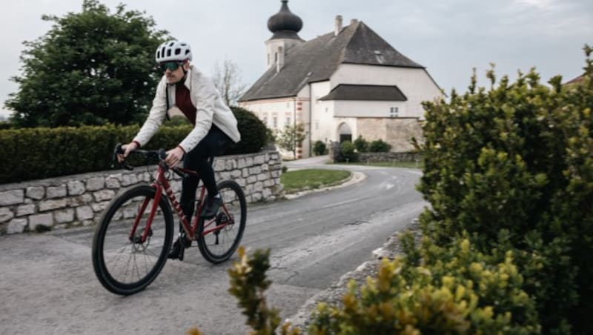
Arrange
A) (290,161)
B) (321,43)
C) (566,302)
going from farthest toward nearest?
(321,43)
(290,161)
(566,302)

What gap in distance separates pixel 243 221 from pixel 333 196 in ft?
23.5

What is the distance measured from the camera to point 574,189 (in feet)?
8.13

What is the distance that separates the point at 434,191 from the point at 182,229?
8.45 feet

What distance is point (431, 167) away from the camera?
336 centimetres

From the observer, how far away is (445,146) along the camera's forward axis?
3.14 metres

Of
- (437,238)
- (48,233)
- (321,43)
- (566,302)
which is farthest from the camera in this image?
(321,43)

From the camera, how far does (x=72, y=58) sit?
1172 centimetres

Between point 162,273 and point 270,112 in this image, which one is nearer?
point 162,273

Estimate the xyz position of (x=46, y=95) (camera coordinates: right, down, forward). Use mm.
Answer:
(-5929, -1695, 11344)

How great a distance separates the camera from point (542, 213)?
2676 millimetres

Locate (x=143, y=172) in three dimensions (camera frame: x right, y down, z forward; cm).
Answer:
(-274, 9, 858)

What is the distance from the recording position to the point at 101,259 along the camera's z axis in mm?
3805

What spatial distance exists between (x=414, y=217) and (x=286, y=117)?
47.9m

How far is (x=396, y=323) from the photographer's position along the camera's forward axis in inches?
59.3

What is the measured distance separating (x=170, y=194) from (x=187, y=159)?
0.48 m

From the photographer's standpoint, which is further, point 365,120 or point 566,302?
point 365,120

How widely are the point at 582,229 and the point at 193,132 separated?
123 inches

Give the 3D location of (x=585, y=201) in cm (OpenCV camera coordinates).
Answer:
(150, 18, 248)

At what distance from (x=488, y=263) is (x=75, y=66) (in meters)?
11.9

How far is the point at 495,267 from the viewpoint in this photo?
7.11ft

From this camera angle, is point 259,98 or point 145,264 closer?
point 145,264

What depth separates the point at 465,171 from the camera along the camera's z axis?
9.45 ft
